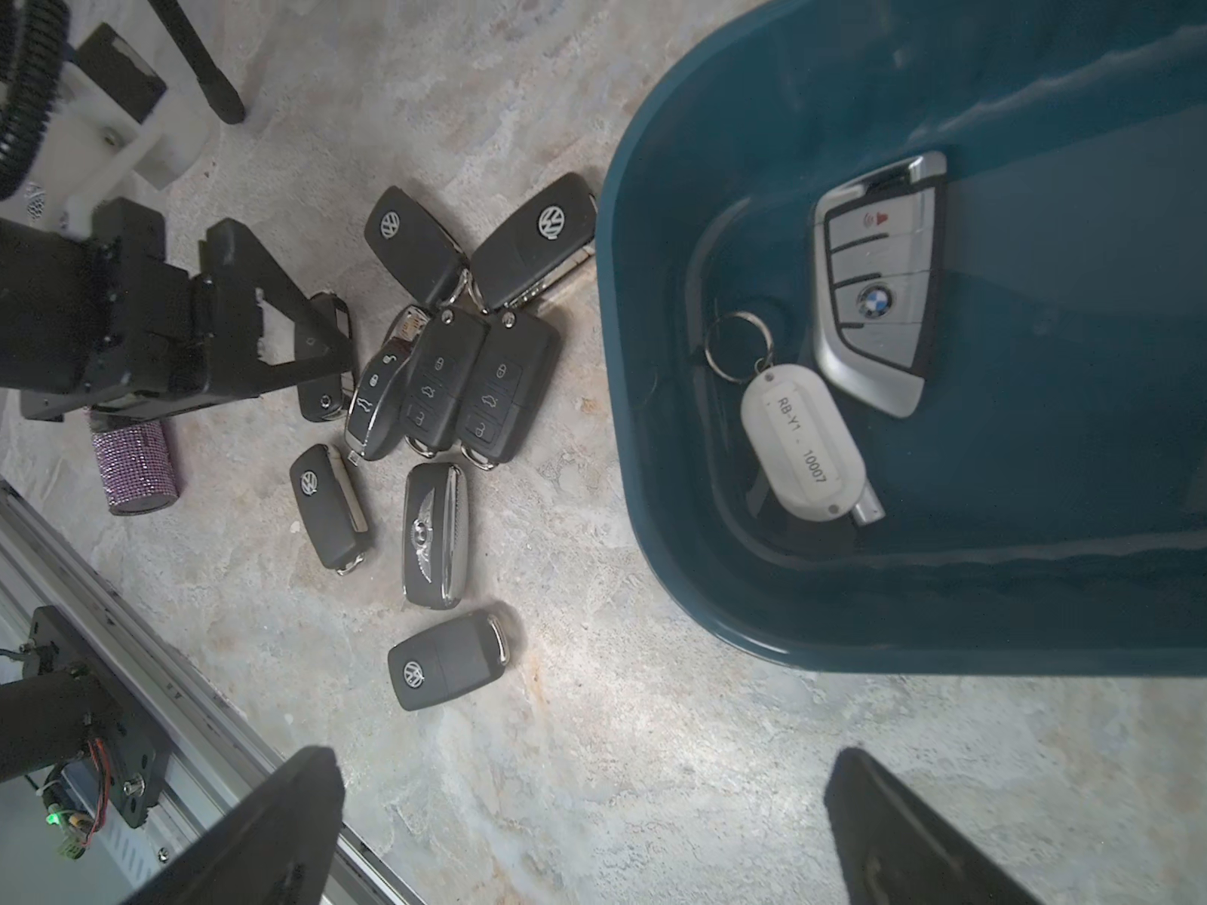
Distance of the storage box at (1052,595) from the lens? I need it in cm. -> About 14.7 cm.
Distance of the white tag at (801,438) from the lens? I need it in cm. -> About 18.0 cm.
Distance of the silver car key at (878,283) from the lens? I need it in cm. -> About 17.0 cm.
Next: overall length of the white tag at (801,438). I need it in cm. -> It comes to about 5.6 cm.
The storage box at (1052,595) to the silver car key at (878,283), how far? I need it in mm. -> Approximately 102 mm.
